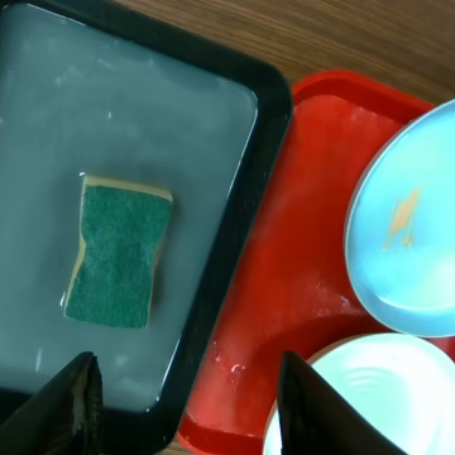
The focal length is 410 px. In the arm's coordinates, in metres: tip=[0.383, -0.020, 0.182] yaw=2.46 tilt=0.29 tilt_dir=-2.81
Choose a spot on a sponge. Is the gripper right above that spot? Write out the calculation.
Sponge: pixel (127, 209)
Spot straight below the gripper: (148, 227)
Offset right in the image ≈ -0.013 m
Offset up in the image ≈ 0.011 m
Image right, in the arm's axes = (cos(yaw), sin(yaw)) = (cos(2.46), sin(2.46)) = (-0.777, 0.630)
Image up, in the arm's axes = (-sin(yaw), cos(yaw)) = (-0.630, -0.777)
Move = offset right · image right + offset up · image up = -0.013 · (-0.777, 0.630) + 0.011 · (-0.630, -0.777) = (0.003, -0.017) m
Target = tip + move = (0.383, -0.020) + (0.003, -0.017) = (0.386, -0.037) m
Distance to move = √(0.003² + (-0.017)²) = 0.017 m
Lined up (within 0.02 m)? 0.017 < 0.02, so yes
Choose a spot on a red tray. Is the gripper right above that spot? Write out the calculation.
Red tray: pixel (292, 310)
Spot straight below the gripper: (148, 227)
Offset right in the image ≈ 0.110 m
Offset up in the image ≈ -0.074 m
Image right, in the arm's axes = (cos(yaw), sin(yaw)) = (cos(2.46), sin(2.46)) = (-0.777, 0.630)
Image up, in the arm's axes = (-sin(yaw), cos(yaw)) = (-0.630, -0.777)
Move = offset right · image right + offset up · image up = 0.110 · (-0.777, 0.630) + (-0.074) · (-0.630, -0.777) = (-0.039, 0.127) m
Target = tip + move = (0.383, -0.020) + (-0.039, 0.127) = (0.344, 0.107) m
Distance to move = √((-0.039)² + 0.127²) = 0.133 m
Lined up (within 0.02 m)? 0.133 ≥ 0.02, so no
